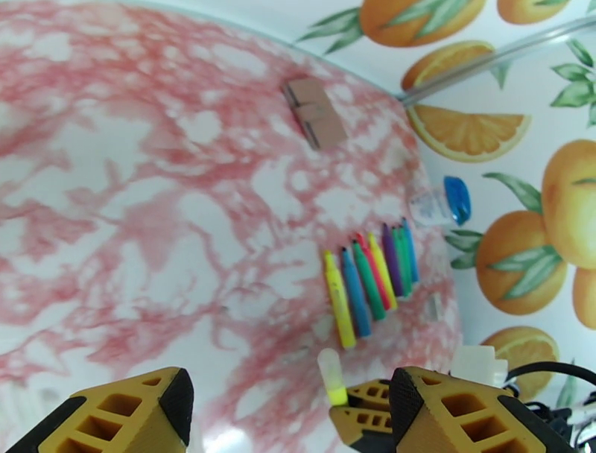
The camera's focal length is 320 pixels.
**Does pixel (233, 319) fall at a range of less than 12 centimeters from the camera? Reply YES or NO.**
NO

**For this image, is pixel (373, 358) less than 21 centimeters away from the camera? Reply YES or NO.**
NO

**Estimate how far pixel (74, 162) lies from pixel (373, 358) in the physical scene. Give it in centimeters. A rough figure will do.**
42 centimeters

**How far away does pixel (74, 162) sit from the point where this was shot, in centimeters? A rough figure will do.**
20 centimeters

